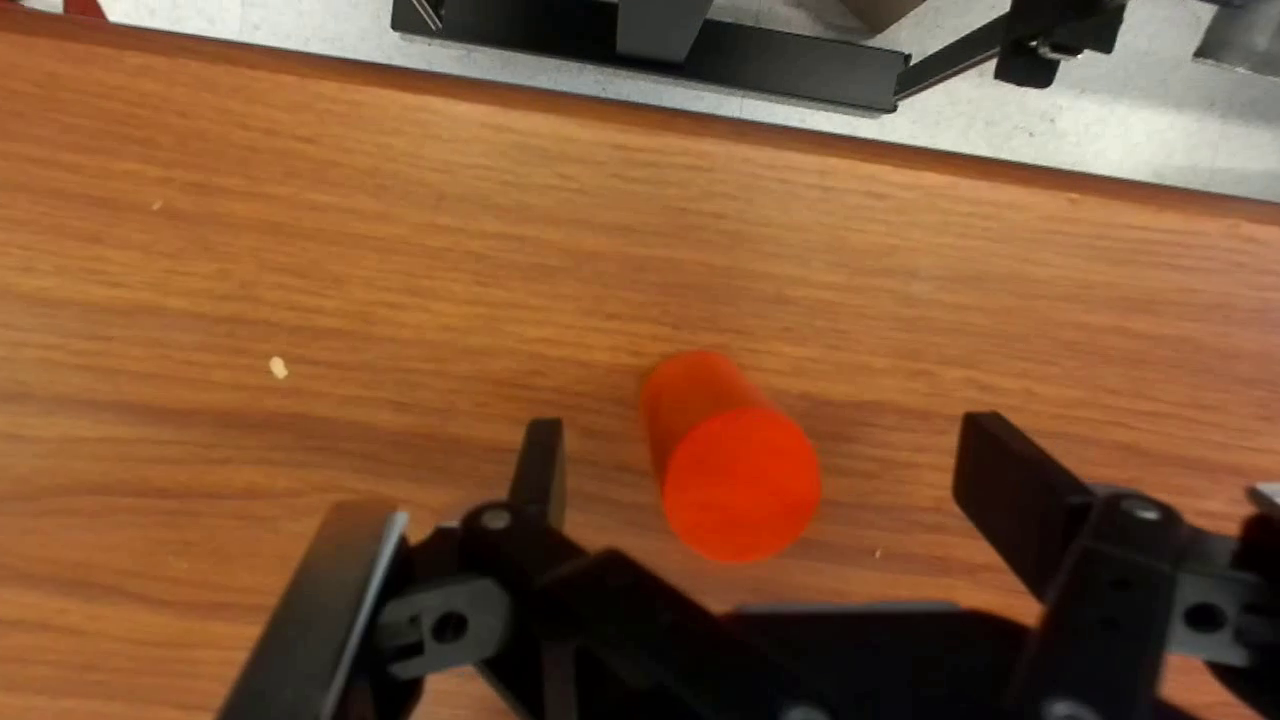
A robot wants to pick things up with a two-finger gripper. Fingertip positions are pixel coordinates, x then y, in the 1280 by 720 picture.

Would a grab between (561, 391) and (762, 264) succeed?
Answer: No

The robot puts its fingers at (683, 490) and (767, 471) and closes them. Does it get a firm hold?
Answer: No

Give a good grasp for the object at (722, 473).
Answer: [[612, 488], [819, 386]]

